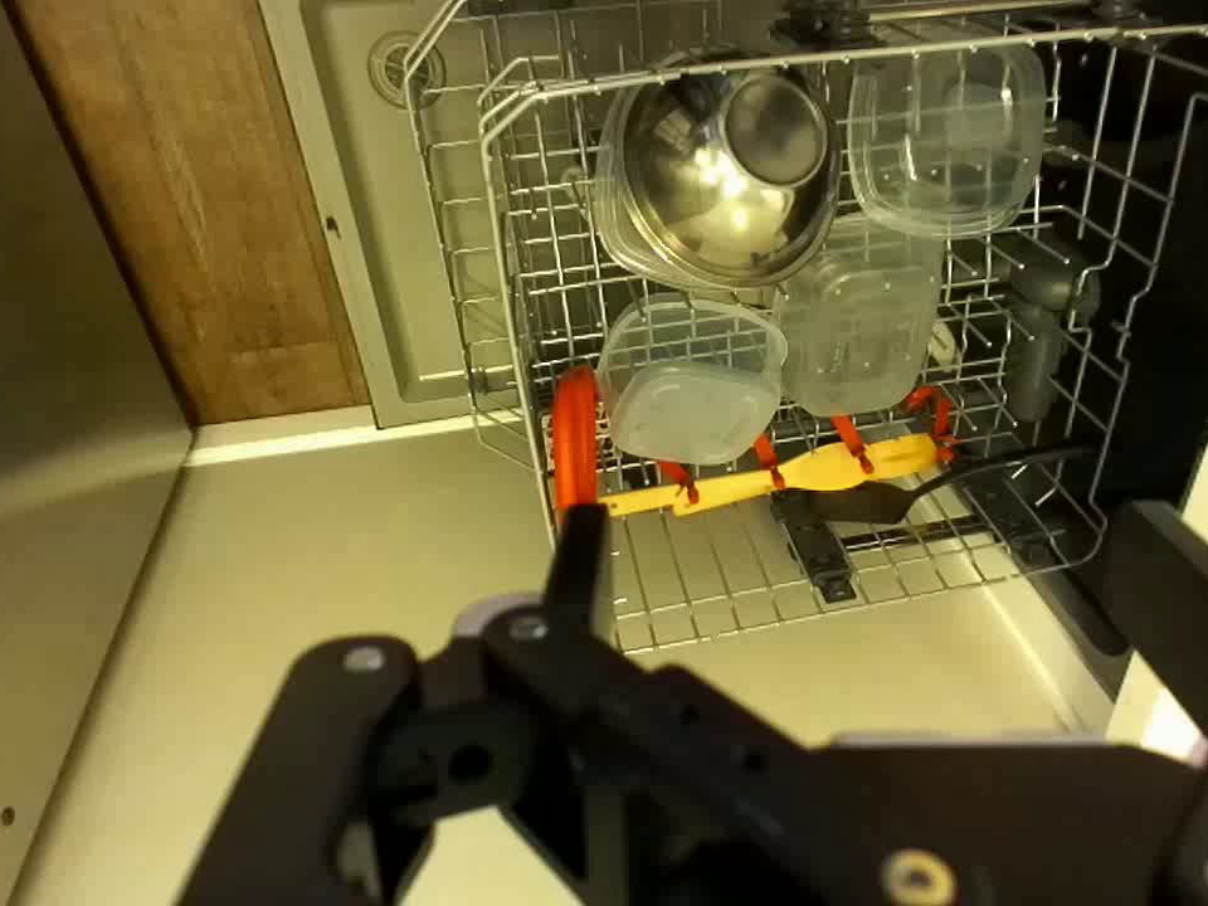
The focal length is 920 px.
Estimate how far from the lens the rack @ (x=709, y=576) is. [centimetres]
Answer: Approx. 95.1 centimetres.
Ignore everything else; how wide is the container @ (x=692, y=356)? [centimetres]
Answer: Approx. 16.6 centimetres.
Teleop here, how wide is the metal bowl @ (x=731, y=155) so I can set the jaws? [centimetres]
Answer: Approx. 16.8 centimetres.
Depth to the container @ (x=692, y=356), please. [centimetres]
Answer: Approx. 78.3 centimetres.
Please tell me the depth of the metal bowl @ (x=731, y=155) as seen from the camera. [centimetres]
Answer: Approx. 67.9 centimetres.
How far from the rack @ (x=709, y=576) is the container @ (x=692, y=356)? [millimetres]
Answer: Approx. 269 millimetres.
